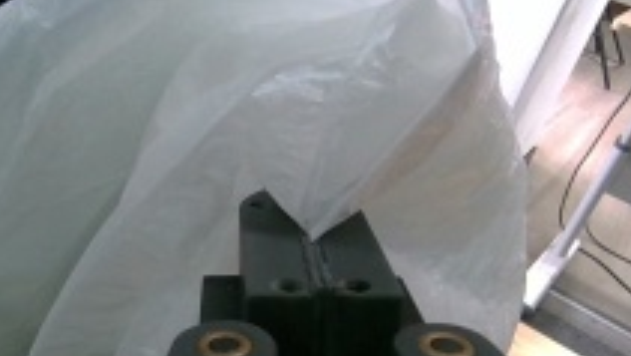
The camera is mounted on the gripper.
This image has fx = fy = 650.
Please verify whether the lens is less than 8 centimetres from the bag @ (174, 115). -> nope
